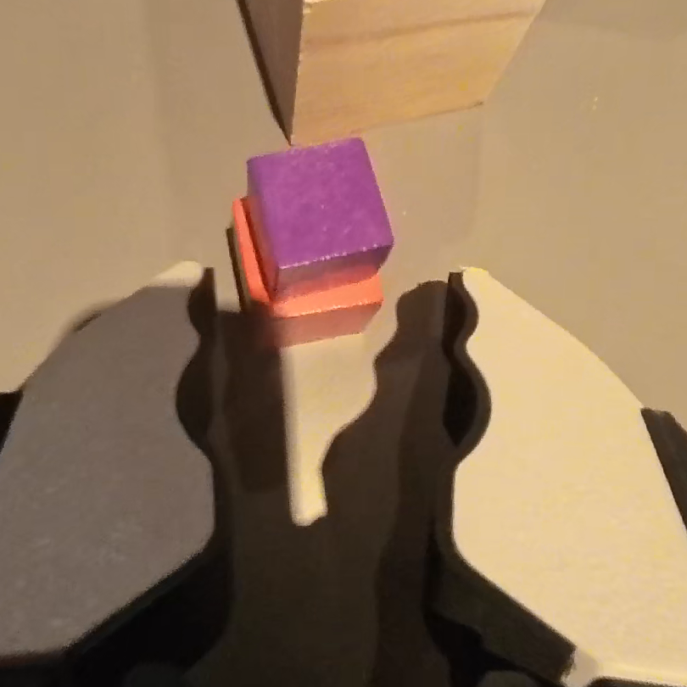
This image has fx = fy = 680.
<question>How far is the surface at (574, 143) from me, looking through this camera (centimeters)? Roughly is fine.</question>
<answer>About 17 cm.</answer>
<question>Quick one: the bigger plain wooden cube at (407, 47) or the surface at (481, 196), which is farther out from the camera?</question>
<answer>The surface at (481, 196).</answer>
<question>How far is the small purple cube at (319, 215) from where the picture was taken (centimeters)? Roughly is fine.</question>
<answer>About 11 cm.</answer>
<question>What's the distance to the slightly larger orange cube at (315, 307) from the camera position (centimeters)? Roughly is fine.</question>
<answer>About 13 cm.</answer>
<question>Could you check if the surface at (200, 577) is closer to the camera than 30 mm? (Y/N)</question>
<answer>N.</answer>
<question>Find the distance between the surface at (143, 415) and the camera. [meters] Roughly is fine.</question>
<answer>About 0.09 m.</answer>
